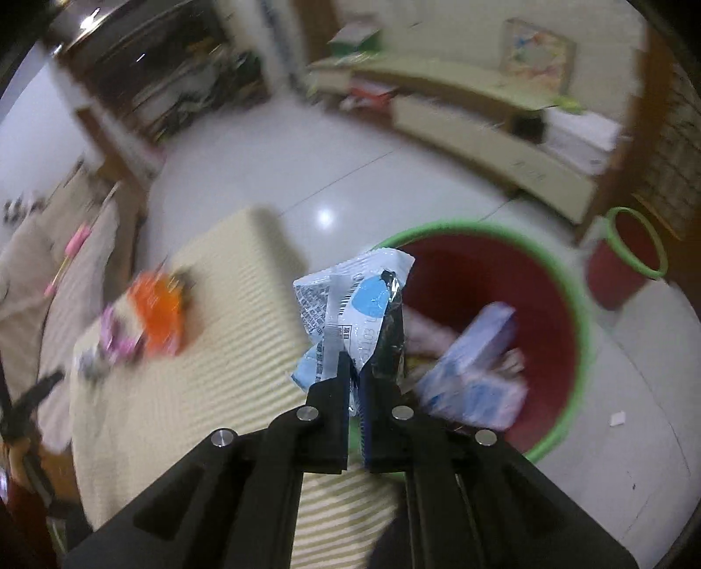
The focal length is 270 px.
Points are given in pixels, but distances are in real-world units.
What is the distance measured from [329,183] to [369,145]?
1.133ft

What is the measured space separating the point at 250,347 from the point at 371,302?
0.614 feet

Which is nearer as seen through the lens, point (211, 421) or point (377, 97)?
point (211, 421)

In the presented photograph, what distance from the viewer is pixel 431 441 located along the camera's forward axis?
2.58 inches

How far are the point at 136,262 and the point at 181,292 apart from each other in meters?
1.418

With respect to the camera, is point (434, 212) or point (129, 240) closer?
point (434, 212)

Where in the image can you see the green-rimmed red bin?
(583, 342)

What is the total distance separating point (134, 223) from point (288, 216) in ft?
3.718

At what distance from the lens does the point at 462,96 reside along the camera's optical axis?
71.2 centimetres

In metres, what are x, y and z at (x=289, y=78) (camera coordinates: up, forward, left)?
(2.389, 2.199, 0.673)

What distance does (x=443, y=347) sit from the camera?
1.018ft

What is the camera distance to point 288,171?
1263mm

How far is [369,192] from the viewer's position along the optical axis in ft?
3.386

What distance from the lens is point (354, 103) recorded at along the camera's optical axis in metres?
1.285

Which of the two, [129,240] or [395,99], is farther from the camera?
[129,240]

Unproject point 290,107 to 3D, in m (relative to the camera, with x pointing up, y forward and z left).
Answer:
(1.662, 1.912, 0.532)

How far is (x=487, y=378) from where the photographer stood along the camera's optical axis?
0.238 m

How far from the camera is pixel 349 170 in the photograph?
114.5cm

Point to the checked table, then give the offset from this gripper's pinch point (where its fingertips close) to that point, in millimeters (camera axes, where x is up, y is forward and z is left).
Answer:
[210, 385], offset (-61, 122, 152)
